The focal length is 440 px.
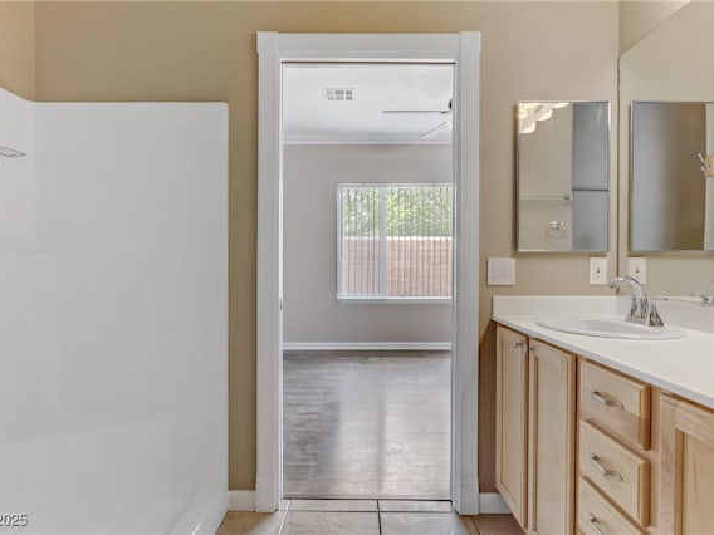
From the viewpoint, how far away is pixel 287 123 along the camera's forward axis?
4803mm

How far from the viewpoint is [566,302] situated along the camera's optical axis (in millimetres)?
2017

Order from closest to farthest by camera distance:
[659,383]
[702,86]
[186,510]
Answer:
1. [659,383]
2. [702,86]
3. [186,510]

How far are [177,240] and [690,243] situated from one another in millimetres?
2106

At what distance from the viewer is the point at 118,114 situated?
1.94 metres

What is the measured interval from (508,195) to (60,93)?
2.08m

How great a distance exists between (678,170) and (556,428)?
3.75ft

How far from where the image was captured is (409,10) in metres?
1.99

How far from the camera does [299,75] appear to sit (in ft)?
11.1

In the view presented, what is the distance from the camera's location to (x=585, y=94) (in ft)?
6.56

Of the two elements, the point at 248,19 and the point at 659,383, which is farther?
the point at 248,19

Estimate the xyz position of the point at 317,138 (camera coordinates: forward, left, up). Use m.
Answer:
(5.36, 0.48, 1.57)

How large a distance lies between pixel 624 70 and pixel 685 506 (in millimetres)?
1803

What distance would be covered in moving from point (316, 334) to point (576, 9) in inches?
171

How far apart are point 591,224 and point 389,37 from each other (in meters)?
1.24

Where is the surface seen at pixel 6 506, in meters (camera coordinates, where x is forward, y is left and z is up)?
(1.74, 1.38, -0.95)

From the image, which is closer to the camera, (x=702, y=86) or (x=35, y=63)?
(x=702, y=86)

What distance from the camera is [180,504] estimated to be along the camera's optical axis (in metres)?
1.97

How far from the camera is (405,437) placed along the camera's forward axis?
9.36 feet

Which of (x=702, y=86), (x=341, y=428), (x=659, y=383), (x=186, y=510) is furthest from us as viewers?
(x=341, y=428)

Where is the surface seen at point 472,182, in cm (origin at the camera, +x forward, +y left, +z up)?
(198, -52, 38)

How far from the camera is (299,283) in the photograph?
551cm
